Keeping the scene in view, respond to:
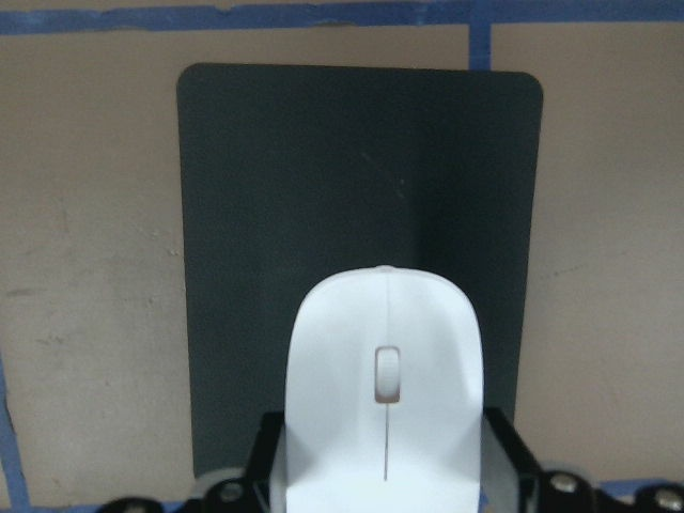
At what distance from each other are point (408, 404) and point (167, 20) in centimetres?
18.8

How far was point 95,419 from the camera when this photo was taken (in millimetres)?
249

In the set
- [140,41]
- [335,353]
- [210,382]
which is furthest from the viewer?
[210,382]

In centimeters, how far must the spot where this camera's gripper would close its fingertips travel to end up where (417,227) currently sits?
10.6

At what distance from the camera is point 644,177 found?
0.770 feet

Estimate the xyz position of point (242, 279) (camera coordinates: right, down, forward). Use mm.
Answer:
(-49, 11, 237)

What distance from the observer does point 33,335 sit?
0.786ft

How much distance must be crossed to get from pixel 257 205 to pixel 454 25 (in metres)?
0.12

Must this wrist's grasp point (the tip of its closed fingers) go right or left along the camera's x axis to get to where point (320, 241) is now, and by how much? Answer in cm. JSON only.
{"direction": "left", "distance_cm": 2.3}

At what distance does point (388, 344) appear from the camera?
14.4 cm

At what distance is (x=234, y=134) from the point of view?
0.22 m

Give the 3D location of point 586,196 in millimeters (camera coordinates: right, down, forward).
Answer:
(115, -29, 235)

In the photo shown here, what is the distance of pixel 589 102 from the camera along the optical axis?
22.7 centimetres

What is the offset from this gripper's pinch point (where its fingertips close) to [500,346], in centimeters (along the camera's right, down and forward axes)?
(6.6, -1.3, 8.8)

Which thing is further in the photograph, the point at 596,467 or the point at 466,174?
the point at 596,467

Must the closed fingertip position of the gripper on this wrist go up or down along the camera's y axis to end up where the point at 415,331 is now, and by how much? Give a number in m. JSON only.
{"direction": "up", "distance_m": 0.036}

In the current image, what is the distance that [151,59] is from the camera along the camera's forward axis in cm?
21.8

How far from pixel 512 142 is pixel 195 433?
210 millimetres

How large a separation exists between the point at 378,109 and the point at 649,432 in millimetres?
218

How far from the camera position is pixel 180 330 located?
0.24 m

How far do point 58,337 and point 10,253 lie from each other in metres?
0.04

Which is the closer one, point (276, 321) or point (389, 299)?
point (389, 299)

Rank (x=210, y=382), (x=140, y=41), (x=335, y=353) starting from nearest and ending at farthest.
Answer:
1. (x=335, y=353)
2. (x=140, y=41)
3. (x=210, y=382)

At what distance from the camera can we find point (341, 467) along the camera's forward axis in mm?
145

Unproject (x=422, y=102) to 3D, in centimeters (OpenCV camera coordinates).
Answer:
(3.5, -7.0, 22.4)

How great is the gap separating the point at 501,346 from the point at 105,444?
206 mm

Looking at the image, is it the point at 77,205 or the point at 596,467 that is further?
the point at 596,467
